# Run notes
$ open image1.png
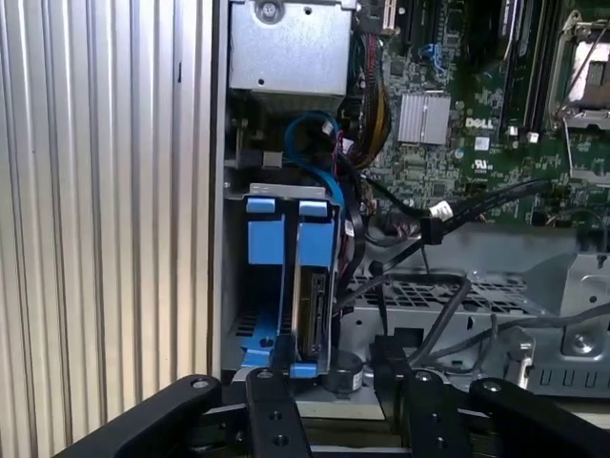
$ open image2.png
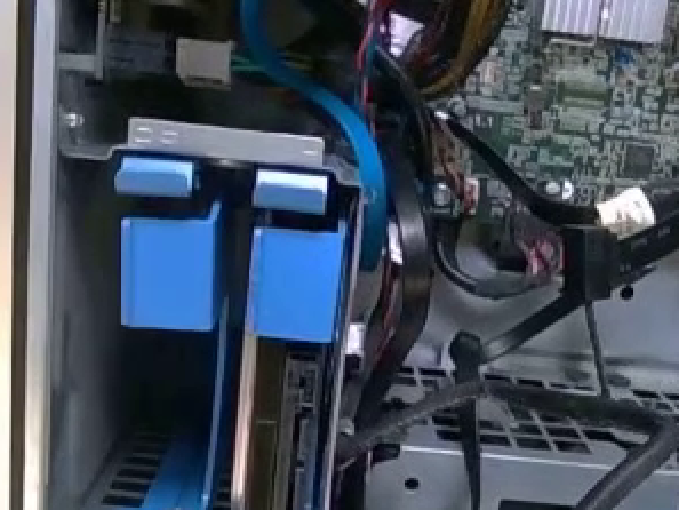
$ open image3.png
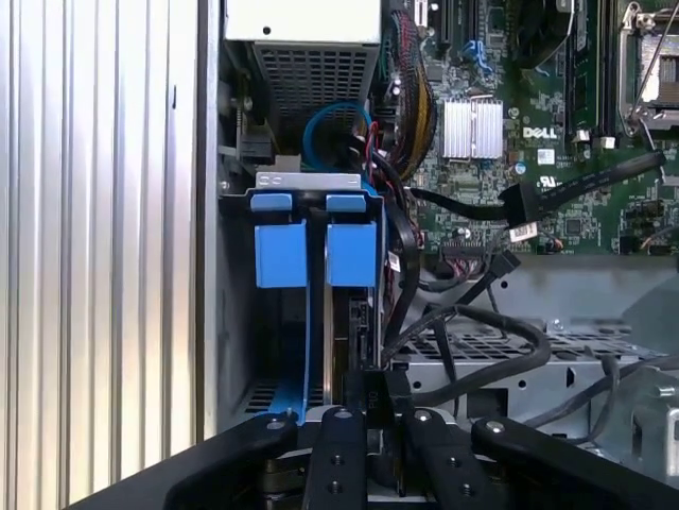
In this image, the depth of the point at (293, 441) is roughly 107 millimetres.
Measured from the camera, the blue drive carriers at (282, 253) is 175 millimetres away.
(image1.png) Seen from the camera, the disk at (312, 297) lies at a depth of 238 millimetres.
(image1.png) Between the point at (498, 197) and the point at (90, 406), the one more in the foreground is the point at (498, 197).
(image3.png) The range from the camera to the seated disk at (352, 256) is 177 millimetres.
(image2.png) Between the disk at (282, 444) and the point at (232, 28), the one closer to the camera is the disk at (282, 444).
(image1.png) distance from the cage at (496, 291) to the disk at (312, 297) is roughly 212 millimetres
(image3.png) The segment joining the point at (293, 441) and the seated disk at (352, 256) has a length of 86 millimetres.
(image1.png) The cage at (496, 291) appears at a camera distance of 355 millimetres.
